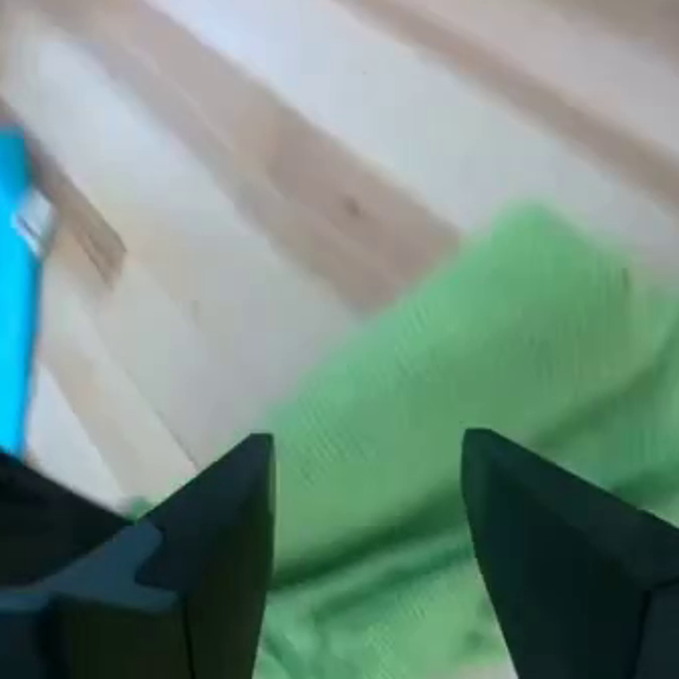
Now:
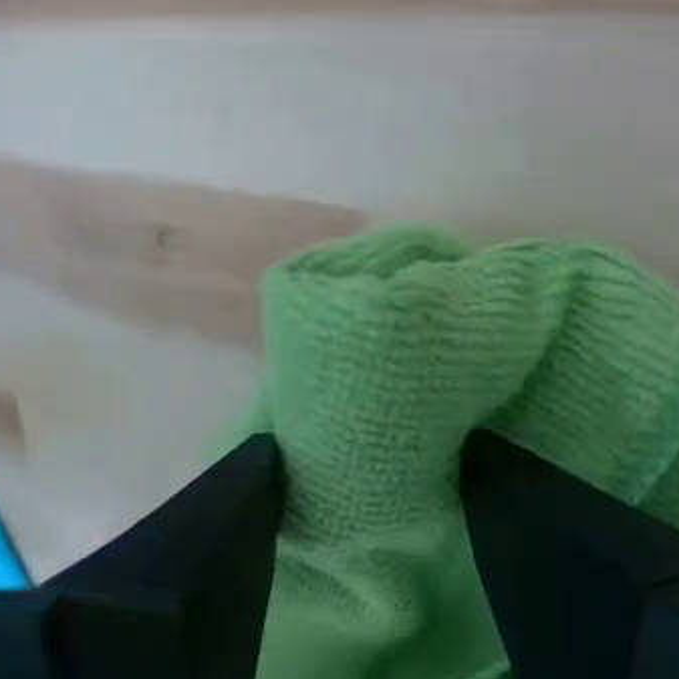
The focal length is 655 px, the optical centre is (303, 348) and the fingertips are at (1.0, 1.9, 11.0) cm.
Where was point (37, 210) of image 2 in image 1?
[260, 133]
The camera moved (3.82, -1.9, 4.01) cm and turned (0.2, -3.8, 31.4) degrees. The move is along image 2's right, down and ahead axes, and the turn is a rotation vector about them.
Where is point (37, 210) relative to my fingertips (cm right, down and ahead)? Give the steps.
Same point in image 1: (260, 133)
Lens distortion: small
With the camera's turn undone = (260, 133) rotated by (-0.2, 3.8, -31.4) degrees = (197, 179)
Disparity in x = 197 - 37 = 160 px
Pixels from centre = 197 - 303 = -106 px
Depth = (focal length * move right - pixels from centre * move ahead) / disparity = (655 * 3.82 - (-106) * 4.01) / 160 = (2502.1 - (-425.06)) / 160 = 2927.16 / 160 = 18.3 cm
Right of the camera = (x - centre x) * depth / focal length = (37 - 303) * 18.3 / 655 = -7.4 cm
Down from the camera = (y - centre y) * depth / focal length = (210 - 348) * 18.3 / 655 = -3.9 cm
Offset = (right, down, depth) - fingertips = (-7.4, -3.9, 18.3) - (1.0, 1.9, 11.0) = (-8.4, -5.8, 7.3) cm
Would the fingertips close on that exact spot? no
